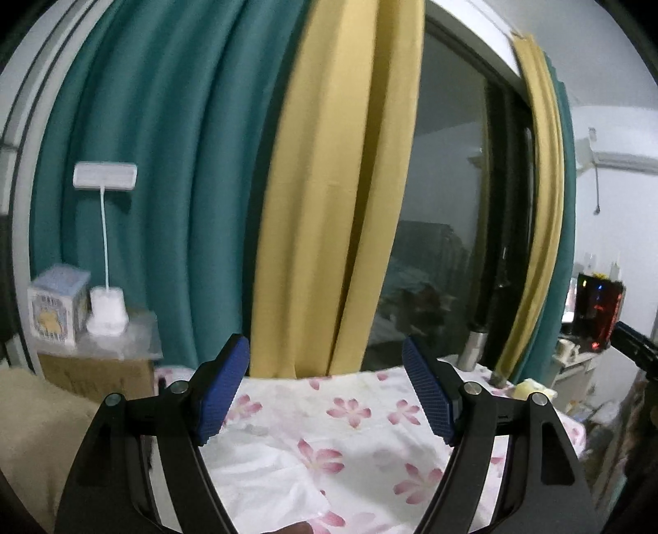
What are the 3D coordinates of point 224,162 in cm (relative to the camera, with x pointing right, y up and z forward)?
(-18.9, 20.2, 41.8)

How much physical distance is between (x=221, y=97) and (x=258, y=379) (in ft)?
2.168

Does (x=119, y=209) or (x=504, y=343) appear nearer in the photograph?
(x=119, y=209)

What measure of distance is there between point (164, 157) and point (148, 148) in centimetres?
5.9

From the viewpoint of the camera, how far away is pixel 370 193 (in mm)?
510

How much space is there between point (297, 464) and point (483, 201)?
1331 millimetres

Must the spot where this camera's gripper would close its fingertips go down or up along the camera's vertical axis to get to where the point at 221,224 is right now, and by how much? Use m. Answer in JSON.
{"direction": "up", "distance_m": 0.124}

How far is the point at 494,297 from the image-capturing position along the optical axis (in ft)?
3.410

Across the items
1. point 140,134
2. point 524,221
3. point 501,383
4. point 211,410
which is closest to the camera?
point 211,410

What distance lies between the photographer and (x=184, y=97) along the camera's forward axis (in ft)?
1.155

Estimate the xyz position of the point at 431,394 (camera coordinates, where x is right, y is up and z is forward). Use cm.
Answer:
(3.9, -4.6, 8.0)

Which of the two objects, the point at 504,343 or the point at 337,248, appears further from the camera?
the point at 504,343

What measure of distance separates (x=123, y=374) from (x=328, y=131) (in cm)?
61.7

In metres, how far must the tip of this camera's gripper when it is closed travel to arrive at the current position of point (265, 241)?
0.384

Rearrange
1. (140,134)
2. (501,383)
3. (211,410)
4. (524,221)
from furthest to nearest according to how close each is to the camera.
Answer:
(524,221) > (501,383) > (140,134) > (211,410)

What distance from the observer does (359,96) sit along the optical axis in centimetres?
43.8

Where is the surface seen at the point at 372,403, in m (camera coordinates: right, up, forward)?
(0.119, -0.341, 0.584)

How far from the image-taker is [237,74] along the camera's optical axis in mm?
359

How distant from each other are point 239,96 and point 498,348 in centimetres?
146.9

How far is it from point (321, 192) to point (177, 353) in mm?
517

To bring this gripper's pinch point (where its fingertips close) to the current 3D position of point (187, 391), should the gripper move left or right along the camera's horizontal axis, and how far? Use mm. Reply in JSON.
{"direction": "left", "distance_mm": 46}

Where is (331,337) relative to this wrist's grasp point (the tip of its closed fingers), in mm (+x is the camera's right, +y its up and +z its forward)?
(13, -138, 511)

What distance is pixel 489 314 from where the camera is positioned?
106.2 cm

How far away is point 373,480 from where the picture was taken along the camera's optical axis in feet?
1.150

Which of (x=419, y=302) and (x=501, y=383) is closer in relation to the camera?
(x=501, y=383)

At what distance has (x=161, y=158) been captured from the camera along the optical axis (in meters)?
0.400

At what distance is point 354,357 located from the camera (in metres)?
0.687
